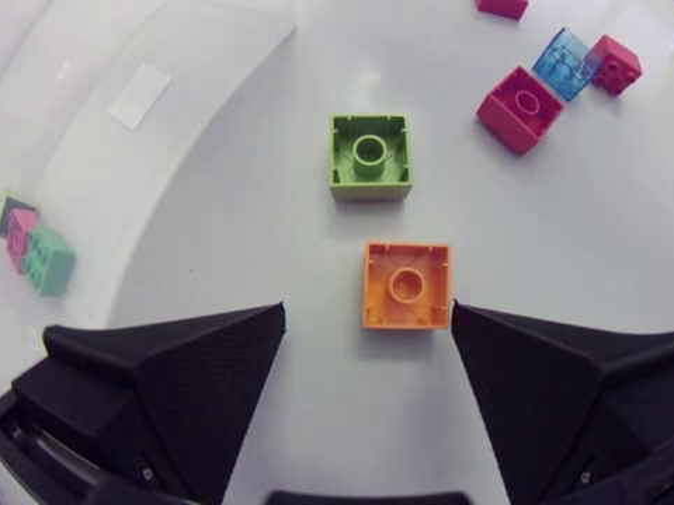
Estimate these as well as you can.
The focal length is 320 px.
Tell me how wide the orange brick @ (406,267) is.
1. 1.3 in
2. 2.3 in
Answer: 1
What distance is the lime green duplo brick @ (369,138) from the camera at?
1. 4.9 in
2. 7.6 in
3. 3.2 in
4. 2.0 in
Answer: 1
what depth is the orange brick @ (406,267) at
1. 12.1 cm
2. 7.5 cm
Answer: 1
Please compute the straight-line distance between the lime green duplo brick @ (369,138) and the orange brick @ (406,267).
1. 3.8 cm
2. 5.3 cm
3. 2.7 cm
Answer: 2
